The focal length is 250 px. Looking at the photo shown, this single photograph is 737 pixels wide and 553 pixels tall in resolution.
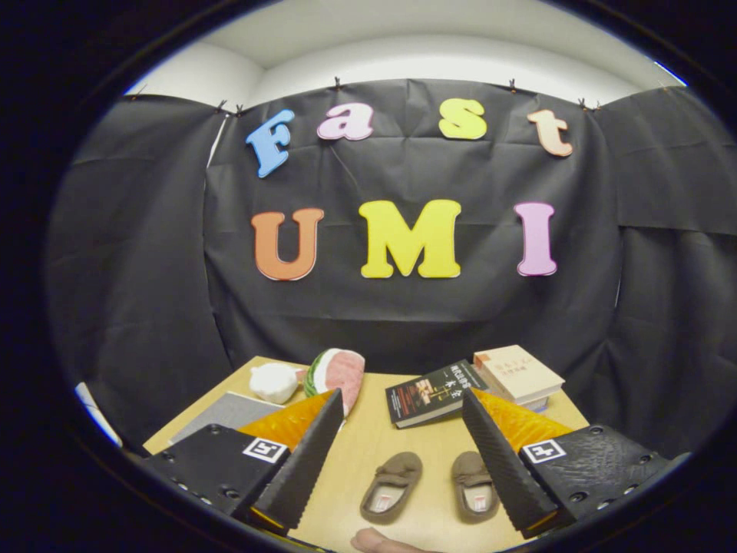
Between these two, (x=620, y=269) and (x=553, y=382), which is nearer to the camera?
(x=553, y=382)

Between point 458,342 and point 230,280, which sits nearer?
point 458,342

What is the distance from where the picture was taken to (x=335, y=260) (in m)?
0.922

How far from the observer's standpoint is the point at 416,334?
0.860 meters

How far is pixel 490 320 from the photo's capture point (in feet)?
2.618

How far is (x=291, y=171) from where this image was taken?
0.940 m

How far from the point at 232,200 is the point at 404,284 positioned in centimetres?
90.0

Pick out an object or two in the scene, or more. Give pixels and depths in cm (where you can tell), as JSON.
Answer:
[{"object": "watermelon-slice toy", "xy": [337, 373], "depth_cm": 62.0}, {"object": "tan cover", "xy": [518, 373], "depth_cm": 48.5}, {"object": "wooden table", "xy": [376, 446], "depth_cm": 44.7}, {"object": "dark-covered book", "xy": [431, 394], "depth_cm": 54.6}, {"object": "flat grey panel", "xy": [225, 412]}]

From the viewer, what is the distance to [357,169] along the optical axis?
0.878m

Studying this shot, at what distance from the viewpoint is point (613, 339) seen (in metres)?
0.596

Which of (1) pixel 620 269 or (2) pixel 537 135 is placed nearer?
(1) pixel 620 269

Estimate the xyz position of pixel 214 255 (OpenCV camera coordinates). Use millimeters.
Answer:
(-735, -114, 993)

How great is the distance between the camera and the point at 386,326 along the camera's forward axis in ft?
2.902

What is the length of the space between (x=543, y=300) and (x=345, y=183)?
0.917m

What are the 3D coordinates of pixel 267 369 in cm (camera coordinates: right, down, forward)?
(-31.8, 31.4, 65.4)

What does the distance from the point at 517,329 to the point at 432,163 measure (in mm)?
795

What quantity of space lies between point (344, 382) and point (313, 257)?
542mm

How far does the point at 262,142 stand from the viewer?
954 mm
